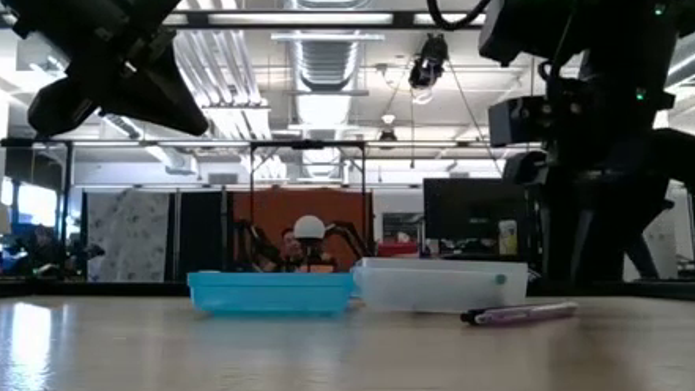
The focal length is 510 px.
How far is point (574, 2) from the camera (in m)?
0.349
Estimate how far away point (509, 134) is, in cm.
35.4
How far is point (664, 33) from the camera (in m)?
0.348
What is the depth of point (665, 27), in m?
0.348
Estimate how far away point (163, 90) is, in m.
0.385
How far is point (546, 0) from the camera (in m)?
0.349
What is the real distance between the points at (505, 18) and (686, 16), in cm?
12.8
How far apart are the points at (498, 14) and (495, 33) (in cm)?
1.3
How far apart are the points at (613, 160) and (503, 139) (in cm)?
7.5
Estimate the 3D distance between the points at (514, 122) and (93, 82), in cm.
30.8
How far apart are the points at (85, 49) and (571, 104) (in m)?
0.333
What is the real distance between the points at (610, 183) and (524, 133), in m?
0.062
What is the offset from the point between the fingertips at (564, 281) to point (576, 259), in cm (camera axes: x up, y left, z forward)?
1.8, 0.2, -2.0
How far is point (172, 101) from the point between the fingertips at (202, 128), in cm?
4.0
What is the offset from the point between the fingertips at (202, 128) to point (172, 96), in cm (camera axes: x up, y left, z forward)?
1.9, 1.6, -3.3
